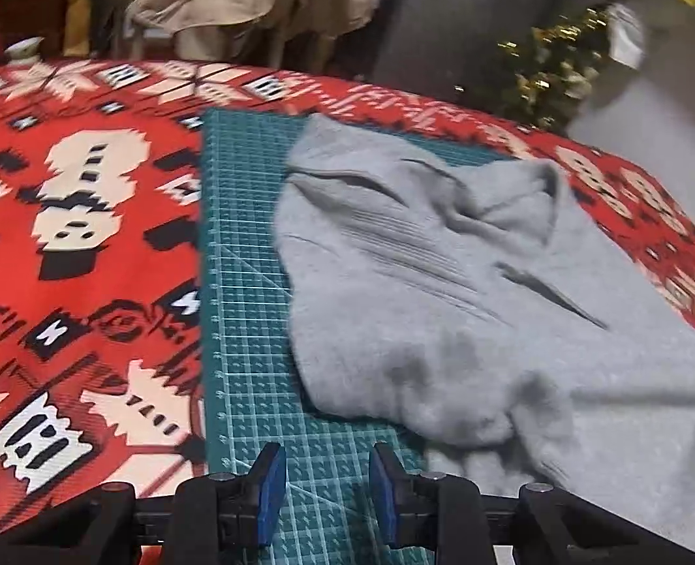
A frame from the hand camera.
Please tell me the depth of the spot at pixel (367, 425) as seen from the camera. Answer in m.
Answer:
0.198
Let me know the depth of the spot at pixel (110, 237). Answer in m.
Answer:
0.242
camera to the spot at pixel (451, 8) distance pls
Answer in m.
Answer:
1.458
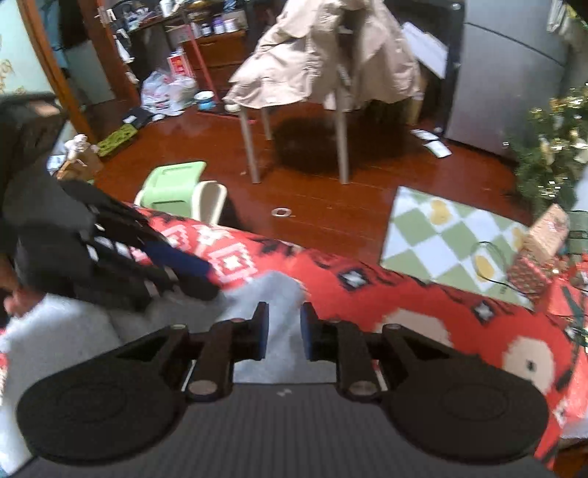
Please tell me the depth of the spot at pixel (237, 161) as seen from the camera. Answer in m.
Answer:
1.221
Let me know the depth of the spot at pixel (384, 284). Answer in m.
Answer:
0.229
camera to the spot at pixel (204, 134) distance pls
Answer in m.
Answer:
1.446
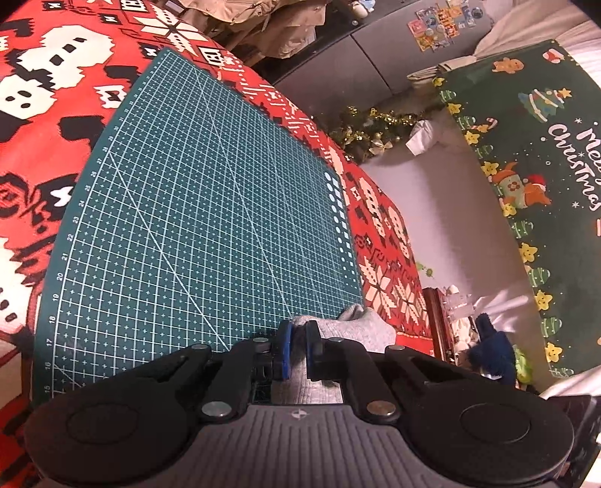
Please tell me the depth of the spot at pixel (490, 96) as seen from the camera. Answer in m.
Answer:
0.898
Let me know the depth of the spot at pixel (102, 365). Answer in m.
Answer:
0.096
camera to the spot at pixel (404, 110) distance pls
Answer in m.
Answer:
1.354
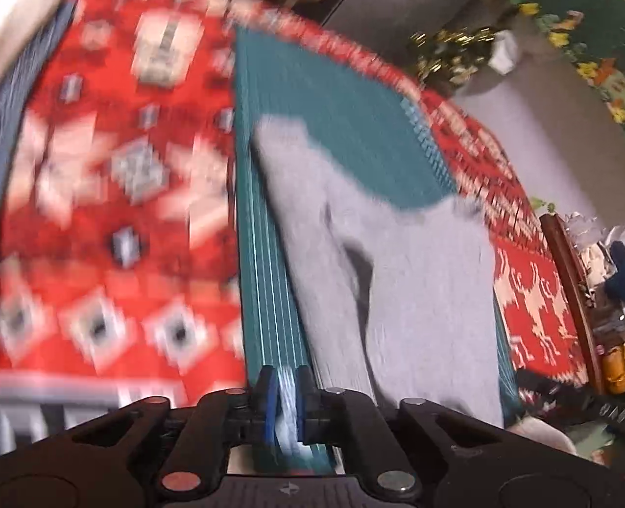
Please tell me the depth of the spot at pixel (481, 121) as seen from the camera. Answer in m.
Answer:
1.432
Let me know the depth of the spot at pixel (388, 269). Answer in m.
Answer:
0.258
camera to the spot at pixel (505, 111) distance pls
Answer in m.
Answer:
1.313
